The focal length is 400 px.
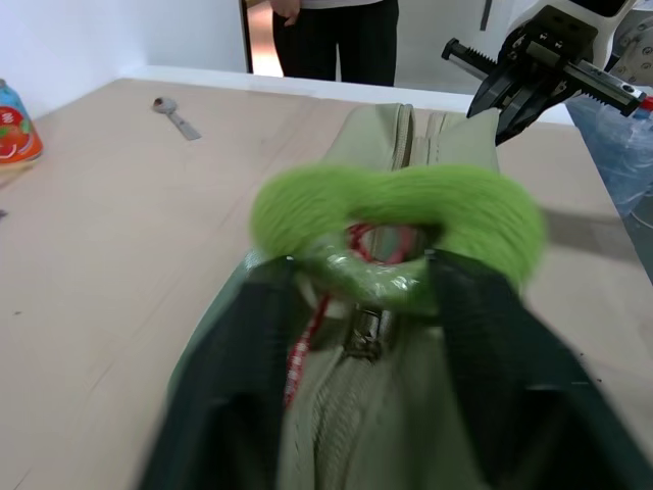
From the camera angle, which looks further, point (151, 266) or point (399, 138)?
point (151, 266)

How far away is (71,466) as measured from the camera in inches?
8.72

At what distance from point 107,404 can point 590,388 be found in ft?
0.891

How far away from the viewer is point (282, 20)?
1091 mm

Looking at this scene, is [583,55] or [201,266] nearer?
[583,55]

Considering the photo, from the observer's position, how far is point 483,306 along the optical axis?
0.076 meters

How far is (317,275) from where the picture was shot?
106 mm

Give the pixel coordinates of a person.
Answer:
(327,35)

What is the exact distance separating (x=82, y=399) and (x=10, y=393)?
0.154 feet

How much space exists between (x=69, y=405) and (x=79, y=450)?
0.032 metres

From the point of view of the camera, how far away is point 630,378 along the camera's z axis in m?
0.263

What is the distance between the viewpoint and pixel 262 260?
0.105 metres

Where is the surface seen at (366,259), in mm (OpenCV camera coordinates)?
(10, 3, 112)

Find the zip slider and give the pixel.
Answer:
(362, 338)

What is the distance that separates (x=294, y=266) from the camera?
10.3cm

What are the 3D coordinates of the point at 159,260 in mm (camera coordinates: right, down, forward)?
(-149, 12, 351)

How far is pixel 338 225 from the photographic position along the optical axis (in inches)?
4.14

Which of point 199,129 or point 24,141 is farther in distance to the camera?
point 199,129

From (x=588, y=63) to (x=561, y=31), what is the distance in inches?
1.03
